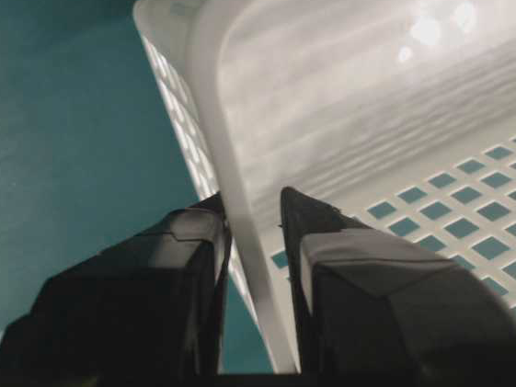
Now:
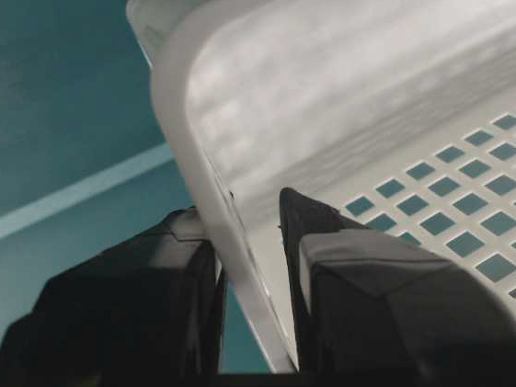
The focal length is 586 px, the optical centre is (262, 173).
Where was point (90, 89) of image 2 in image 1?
[110, 148]
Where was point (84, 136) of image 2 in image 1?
[99, 213]
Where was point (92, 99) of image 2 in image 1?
[112, 162]
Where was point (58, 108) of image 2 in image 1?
[63, 175]
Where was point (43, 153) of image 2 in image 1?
[40, 240]
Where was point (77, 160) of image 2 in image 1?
[89, 247]
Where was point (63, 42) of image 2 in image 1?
[74, 81]
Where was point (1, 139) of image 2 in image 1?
out of view
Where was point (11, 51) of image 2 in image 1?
out of view
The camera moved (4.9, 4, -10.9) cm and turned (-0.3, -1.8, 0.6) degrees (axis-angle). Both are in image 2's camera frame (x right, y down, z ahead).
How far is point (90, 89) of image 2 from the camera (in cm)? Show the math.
In image 1: (110, 148)
Lens distortion: small
With the camera's turn undone = (110, 148) rotated by (0.3, 1.8, -0.6) degrees = (129, 147)
Shift in y = 147 - 89 = 58 px
Pixels from centre = 147 - 173 = -26 px
Depth = (focal length * move down - pixels from centre * move ahead) / shift = (586 * 4 - (-26) * (-10.9)) / 58 = (2344 - 283.4) / 58 = 2060.6 / 58 = 35.5 cm
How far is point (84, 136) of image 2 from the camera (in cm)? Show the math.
In image 1: (99, 213)
Lens distortion: small
With the camera's turn undone = (99, 213) rotated by (0.3, 1.8, -0.6) degrees = (119, 211)
Shift in y = 211 - 136 = 75 px
Pixels from centre = 211 - 173 = 38 px
Depth = (focal length * move down - pixels from centre * move ahead) / shift = (586 * 4 - 38 * (-10.9)) / 75 = (2344 - (-414.2)) / 75 = 2758.2 / 75 = 36.8 cm
